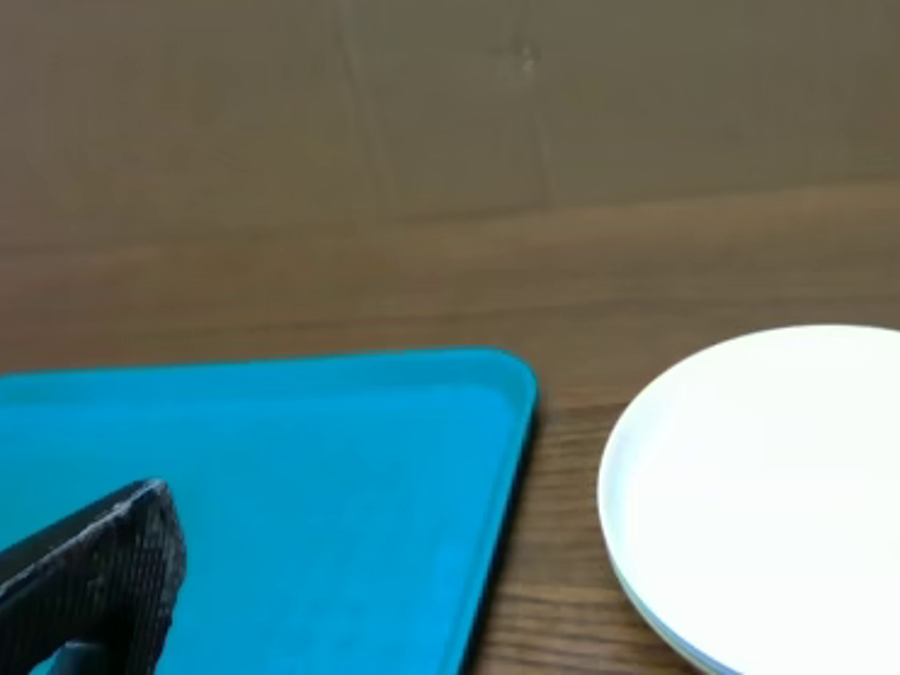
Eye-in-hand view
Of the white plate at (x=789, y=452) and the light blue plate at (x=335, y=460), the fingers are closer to the white plate.
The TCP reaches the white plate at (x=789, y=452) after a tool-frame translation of 4.0 inches right, 6.3 inches down and 8.0 inches forward.
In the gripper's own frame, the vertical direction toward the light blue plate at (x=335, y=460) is down.
